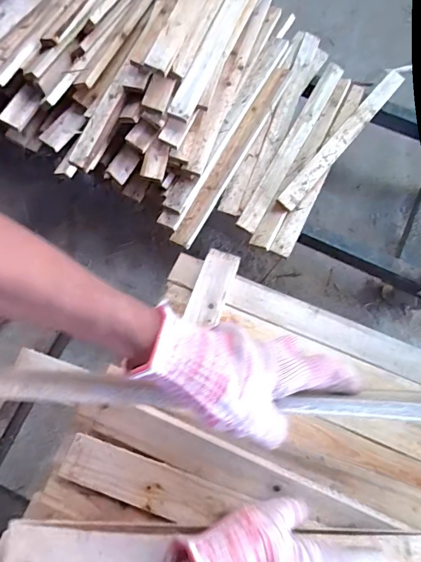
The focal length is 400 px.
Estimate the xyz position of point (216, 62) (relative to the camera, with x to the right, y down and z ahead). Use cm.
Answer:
(1.1, -42.2, 78.2)

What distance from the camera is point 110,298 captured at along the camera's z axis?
0.264m

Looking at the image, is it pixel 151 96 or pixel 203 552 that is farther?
pixel 151 96

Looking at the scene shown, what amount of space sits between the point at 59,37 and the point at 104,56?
87 mm

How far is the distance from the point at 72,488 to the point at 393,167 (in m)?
1.085

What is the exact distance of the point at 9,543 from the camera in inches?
14.15

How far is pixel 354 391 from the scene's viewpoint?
31.9cm

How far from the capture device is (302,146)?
0.901 metres

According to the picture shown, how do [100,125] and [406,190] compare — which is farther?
[406,190]

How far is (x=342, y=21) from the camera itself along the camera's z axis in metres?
1.244

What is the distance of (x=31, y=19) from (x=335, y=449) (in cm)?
90.7

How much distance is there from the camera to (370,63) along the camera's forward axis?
122.0 centimetres

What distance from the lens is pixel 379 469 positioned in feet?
1.527

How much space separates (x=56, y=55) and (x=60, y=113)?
0.101m

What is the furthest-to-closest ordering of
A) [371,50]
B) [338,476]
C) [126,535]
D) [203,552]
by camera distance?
[371,50] → [338,476] → [126,535] → [203,552]

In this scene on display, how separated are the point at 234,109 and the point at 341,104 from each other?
0.268 metres

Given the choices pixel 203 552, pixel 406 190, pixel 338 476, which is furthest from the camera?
pixel 406 190

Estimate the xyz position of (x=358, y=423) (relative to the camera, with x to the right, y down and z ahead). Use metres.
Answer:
(0.174, 0.167, 0.475)

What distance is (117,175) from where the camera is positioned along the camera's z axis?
0.805m

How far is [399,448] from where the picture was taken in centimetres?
46.8

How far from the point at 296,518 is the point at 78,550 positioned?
0.195 meters

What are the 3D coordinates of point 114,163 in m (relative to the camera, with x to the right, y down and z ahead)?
(-0.190, -0.234, 0.803)

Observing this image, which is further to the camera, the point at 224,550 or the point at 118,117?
the point at 118,117
